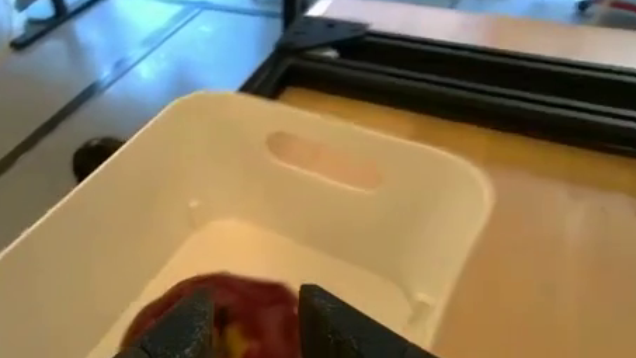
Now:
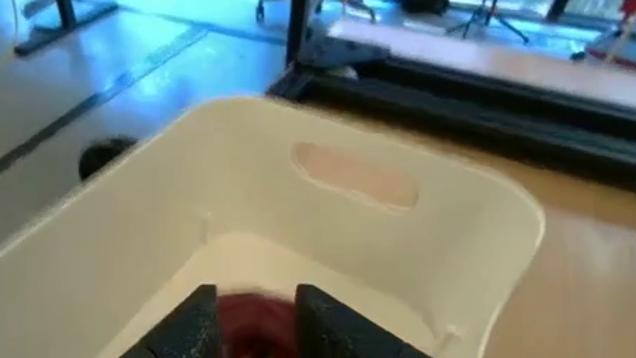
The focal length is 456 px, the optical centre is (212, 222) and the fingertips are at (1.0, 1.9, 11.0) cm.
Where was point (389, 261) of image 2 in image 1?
[362, 239]
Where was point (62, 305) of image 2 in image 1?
[59, 302]
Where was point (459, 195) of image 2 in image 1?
[420, 175]
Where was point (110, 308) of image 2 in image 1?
[106, 298]
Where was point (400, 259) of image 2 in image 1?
[372, 236]
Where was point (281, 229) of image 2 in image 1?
[263, 213]
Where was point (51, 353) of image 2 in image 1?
[51, 348]
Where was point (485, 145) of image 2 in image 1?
[465, 116]
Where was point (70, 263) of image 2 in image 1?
[64, 264]
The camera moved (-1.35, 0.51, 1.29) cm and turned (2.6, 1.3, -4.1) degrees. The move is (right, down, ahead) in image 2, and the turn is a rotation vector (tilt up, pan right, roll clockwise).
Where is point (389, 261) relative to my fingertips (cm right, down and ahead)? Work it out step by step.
Same point in image 1: (362, 239)
Lens distortion: small
Without the rotation = (362, 239) rotated by (-2.6, -1.3, 4.1) degrees = (349, 270)
Parallax in x = 349 - 389 = -40 px
Pixels from centre = 349 - 212 = 137 px
Depth = (focal length * move right - pixels from centre * move ahead) / parallax = (456 * (-1.35) - 137 * 1.29) / (-40) = (-615.6 - 176.73) / (-40) = -792.33 / (-40) = 19.8 cm
Right of the camera = (x - centre x) * depth / focal length = (389 - 212) * 19.8 / 456 = 7.7 cm
Down from the camera = (y - centre y) * depth / focal length = (261 - 222) * 19.8 / 456 = 1.7 cm
Offset = (right, down, depth) - fingertips = (7.7, 1.7, 19.8) - (1.0, 1.9, 11.0) = (6.7, -0.2, 8.8) cm
Between the fingers? no
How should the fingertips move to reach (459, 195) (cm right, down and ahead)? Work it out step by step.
Same point in image 1: (420, 175)
Lens distortion: small
Without the rotation = (420, 175) rotated by (-2.6, -1.3, 4.1) degrees = (409, 211)
Parallax in x = 409 - 459 = -50 px
Pixels from centre = 409 - 212 = 197 px
Depth = (focal length * move right - pixels from centre * move ahead) / parallax = (456 * (-1.35) - 197 * 1.29) / (-50) = (-615.6 - 254.13) / (-50) = -869.73 / (-50) = 17.4 cm
Right of the camera = (x - centre x) * depth / focal length = (459 - 212) * 17.4 / 456 = 9.4 cm
Down from the camera = (y - centre y) * depth / focal length = (195 - 222) * 17.4 / 456 = -1.0 cm
Offset = (right, down, depth) - fingertips = (9.4, -1.0, 17.4) - (1.0, 1.9, 11.0) = (8.4, -2.9, 6.4) cm
Between the fingers? no
